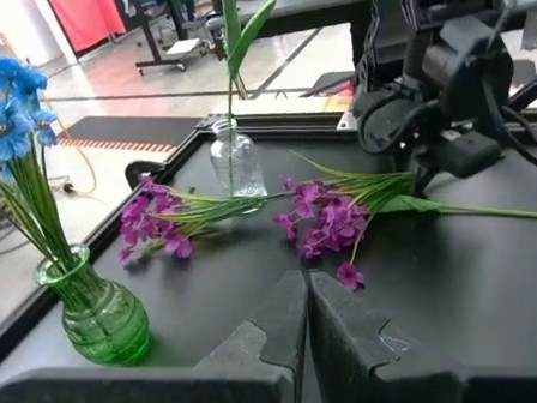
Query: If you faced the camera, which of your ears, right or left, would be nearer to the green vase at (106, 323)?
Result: right
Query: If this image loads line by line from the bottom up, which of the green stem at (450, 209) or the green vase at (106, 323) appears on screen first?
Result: the green vase
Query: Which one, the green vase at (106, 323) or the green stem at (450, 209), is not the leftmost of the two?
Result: the green stem
